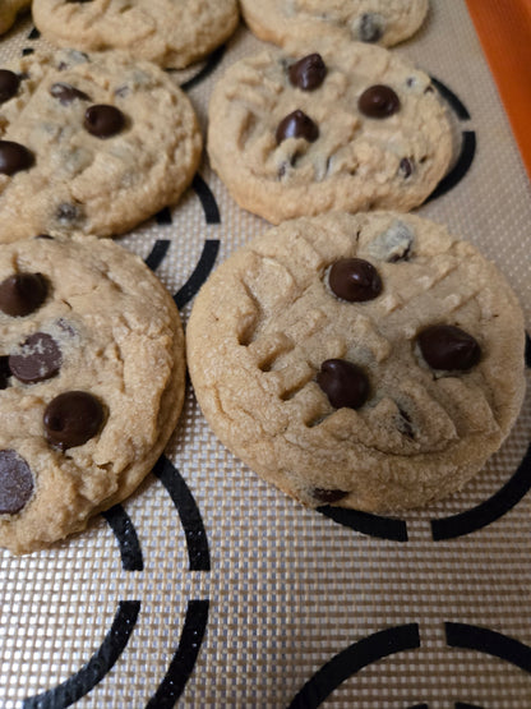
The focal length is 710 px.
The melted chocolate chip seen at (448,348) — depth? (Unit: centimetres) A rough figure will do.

~14 cm

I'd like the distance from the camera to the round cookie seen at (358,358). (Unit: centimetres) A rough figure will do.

~14 cm

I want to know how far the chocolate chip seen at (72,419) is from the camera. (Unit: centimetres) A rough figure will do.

~14 cm

